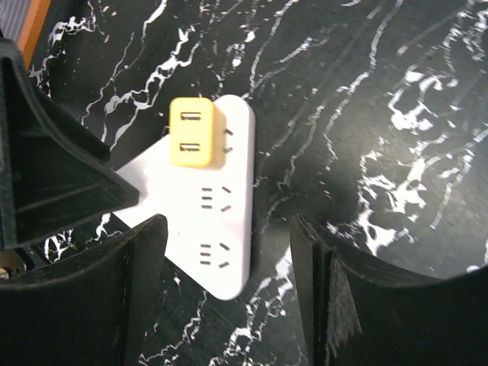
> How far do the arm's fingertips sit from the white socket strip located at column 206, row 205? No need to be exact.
roughly 0.07 metres
